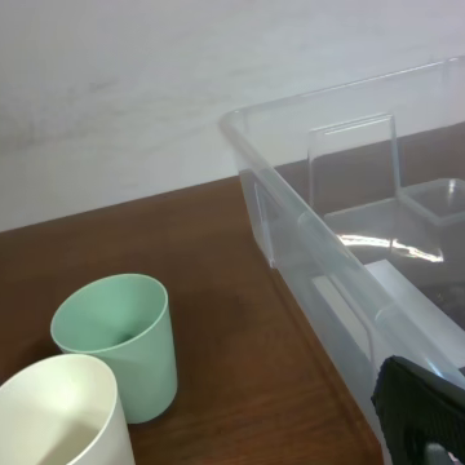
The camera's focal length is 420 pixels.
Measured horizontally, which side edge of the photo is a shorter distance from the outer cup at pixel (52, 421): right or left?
left
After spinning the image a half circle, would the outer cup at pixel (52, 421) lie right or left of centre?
right
